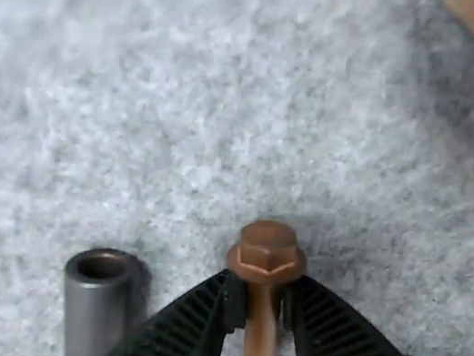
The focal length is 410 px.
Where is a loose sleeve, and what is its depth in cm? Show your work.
Pixel: (99, 301)
Endpoints: (65, 315), (144, 315)
Size in pixels = 144 - 65 = 79 px
Actual size ≈ 2.4 cm
Distance from the camera = focal length × actual size / size in pixels = 410 × 2.4 / 79 = 12.5 cm
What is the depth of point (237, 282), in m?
0.112
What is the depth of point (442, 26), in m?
0.104
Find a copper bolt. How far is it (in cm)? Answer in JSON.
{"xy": [265, 260], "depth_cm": 10.5}
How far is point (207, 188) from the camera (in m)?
0.117
